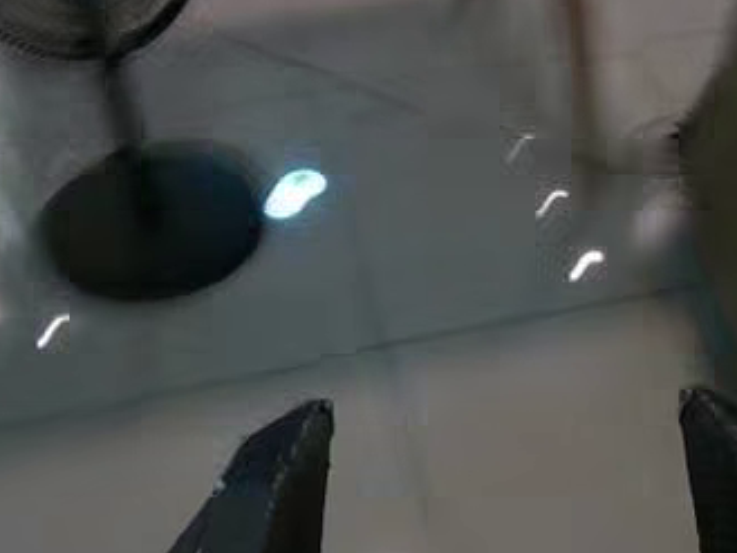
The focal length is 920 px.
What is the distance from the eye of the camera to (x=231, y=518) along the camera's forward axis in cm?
8.6

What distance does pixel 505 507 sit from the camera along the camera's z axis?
91.1cm

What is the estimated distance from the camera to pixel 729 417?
3.80 inches

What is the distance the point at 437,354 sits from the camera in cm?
105.8

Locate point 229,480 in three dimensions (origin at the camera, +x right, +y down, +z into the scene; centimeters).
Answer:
(-1.4, 2.1, 9.6)

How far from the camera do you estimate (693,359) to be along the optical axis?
1.019 metres

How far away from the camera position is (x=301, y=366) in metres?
1.064

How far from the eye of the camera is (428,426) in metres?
0.986

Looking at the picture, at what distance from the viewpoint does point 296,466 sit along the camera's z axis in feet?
0.314

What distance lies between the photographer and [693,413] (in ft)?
0.391
